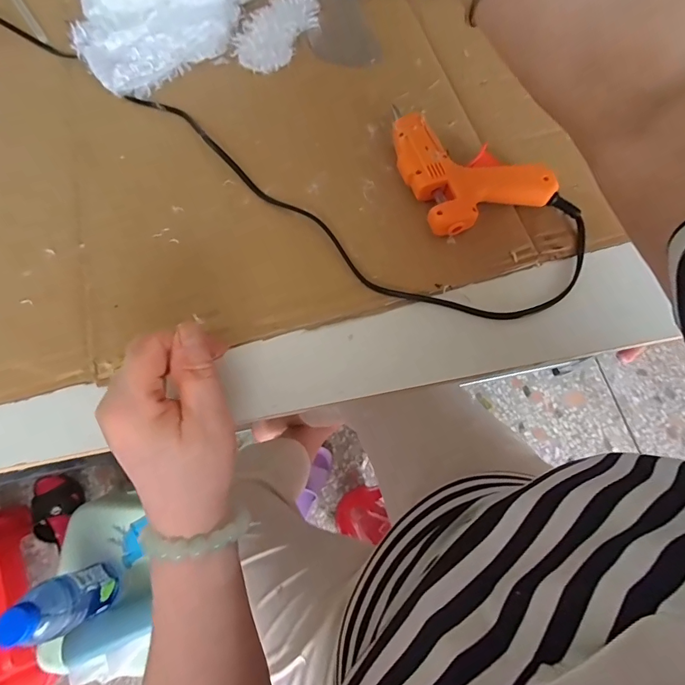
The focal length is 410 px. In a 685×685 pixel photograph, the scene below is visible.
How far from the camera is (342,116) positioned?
14.68 inches

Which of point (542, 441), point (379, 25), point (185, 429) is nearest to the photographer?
point (185, 429)

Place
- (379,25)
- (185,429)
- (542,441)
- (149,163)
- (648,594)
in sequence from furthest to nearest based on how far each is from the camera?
1. (542,441)
2. (379,25)
3. (149,163)
4. (185,429)
5. (648,594)

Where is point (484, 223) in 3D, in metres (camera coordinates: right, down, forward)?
(0.118, -0.100, 0.330)

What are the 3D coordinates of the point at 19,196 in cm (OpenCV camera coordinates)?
(-26.2, -12.1, 33.5)

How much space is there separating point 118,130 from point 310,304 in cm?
23.5

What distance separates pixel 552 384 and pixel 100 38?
1.119 m

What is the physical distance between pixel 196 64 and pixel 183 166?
0.427 feet

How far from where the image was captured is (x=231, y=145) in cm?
35.9

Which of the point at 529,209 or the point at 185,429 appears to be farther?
the point at 529,209

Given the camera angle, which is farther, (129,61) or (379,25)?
(379,25)

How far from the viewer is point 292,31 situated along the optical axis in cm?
37.3

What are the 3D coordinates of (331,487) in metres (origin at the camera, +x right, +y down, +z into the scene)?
(-0.024, 0.338, 1.012)

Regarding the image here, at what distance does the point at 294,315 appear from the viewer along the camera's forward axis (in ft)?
1.048

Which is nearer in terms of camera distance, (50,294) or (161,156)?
(50,294)

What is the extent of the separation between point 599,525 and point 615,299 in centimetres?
19.2

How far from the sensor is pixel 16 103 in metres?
0.368

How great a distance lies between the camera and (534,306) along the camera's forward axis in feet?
1.062

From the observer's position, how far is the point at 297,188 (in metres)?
0.338

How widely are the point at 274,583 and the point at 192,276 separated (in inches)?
14.15

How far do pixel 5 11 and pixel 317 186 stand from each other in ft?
1.254

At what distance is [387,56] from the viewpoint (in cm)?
40.9

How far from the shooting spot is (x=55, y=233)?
325 millimetres
